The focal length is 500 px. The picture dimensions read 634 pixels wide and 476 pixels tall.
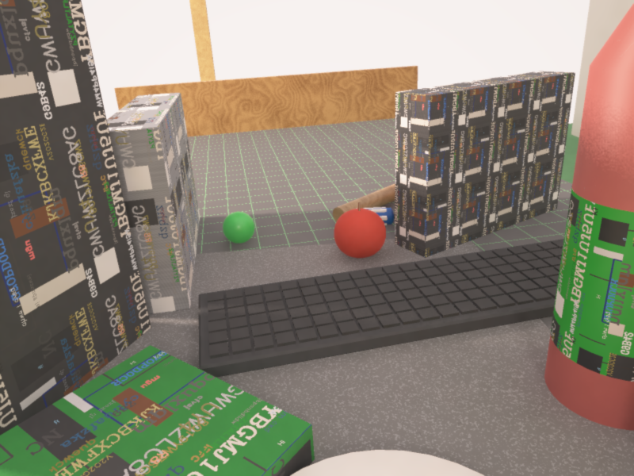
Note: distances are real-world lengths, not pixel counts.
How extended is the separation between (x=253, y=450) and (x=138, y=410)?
0.092m

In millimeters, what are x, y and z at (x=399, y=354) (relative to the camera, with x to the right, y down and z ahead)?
(71, 100, 434)

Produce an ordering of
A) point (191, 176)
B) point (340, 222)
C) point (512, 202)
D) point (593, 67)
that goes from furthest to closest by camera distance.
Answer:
point (191, 176) > point (512, 202) > point (340, 222) > point (593, 67)

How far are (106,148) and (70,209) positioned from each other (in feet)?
0.203

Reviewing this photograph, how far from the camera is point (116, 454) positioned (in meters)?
0.305

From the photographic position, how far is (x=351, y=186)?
89.7 cm

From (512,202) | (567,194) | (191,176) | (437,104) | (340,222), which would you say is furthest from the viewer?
(567,194)

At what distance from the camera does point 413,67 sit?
1.462 m

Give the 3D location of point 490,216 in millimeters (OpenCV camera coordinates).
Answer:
(225, -27, 653)

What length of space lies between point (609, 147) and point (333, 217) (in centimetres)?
48.5

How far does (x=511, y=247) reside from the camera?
580 millimetres

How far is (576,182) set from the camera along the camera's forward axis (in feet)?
1.068

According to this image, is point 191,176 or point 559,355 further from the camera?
point 191,176

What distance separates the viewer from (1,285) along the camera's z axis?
0.342 metres

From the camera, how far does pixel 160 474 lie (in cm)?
29.0

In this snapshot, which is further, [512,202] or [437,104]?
[512,202]

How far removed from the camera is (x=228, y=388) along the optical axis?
14.04 inches

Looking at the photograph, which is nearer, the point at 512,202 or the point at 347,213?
the point at 347,213

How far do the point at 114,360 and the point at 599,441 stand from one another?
38.7cm

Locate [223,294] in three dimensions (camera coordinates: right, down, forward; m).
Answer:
(-0.097, 0.059, 0.521)

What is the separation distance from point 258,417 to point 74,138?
25.2 cm

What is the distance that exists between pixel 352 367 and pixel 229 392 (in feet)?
0.372

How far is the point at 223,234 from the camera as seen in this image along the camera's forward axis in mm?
716
